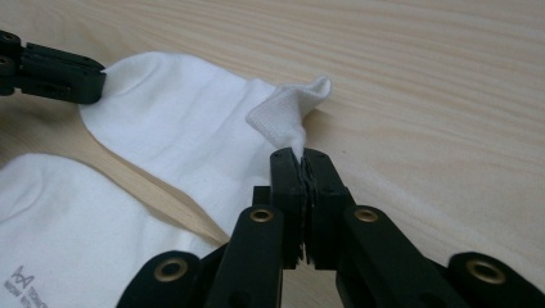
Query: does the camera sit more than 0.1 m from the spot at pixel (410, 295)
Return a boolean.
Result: false
